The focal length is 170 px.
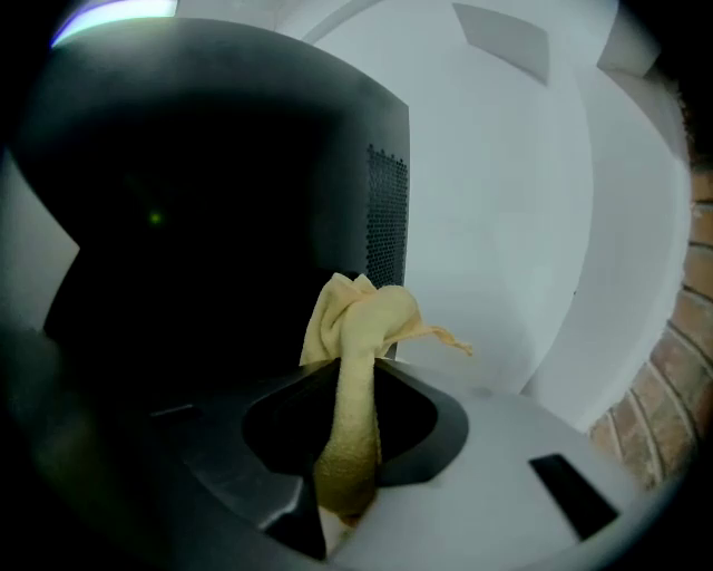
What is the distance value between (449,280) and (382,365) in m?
0.38

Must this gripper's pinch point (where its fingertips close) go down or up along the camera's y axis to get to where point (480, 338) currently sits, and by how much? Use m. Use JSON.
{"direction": "down", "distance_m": 0.100}

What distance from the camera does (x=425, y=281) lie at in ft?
1.45

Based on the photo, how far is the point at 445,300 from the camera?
418 mm

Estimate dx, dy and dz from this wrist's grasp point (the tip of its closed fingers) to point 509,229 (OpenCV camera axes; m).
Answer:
(0.324, -0.161, 0.170)

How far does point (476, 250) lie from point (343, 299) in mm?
367

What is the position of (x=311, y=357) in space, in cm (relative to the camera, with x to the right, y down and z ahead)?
(-3.4, 5.4, 11.0)

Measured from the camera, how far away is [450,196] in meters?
0.34

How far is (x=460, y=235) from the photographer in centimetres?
35.3

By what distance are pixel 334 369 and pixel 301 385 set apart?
3.1 cm

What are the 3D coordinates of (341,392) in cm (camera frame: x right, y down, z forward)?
(-1.1, 6.7, 9.0)

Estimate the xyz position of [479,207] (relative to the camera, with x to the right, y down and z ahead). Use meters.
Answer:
(0.264, -0.159, 0.307)

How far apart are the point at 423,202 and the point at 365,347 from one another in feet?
1.33

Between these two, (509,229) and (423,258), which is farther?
(423,258)

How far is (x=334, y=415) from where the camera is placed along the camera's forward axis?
0.09 m

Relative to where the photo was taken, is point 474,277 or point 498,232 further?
point 474,277

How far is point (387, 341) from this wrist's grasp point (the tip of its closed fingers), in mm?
29

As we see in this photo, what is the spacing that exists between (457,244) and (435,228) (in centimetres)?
6.9

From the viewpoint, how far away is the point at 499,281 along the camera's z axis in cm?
31.8

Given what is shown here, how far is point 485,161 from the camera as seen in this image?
0.26 metres

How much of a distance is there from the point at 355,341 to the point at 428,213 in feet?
1.30

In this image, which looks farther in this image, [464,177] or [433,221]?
[433,221]

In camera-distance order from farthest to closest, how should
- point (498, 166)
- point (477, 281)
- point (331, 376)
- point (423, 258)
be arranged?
1. point (423, 258)
2. point (477, 281)
3. point (498, 166)
4. point (331, 376)

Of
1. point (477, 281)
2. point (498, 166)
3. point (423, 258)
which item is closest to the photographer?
point (498, 166)

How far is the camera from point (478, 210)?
12.18 inches

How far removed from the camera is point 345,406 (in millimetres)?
88
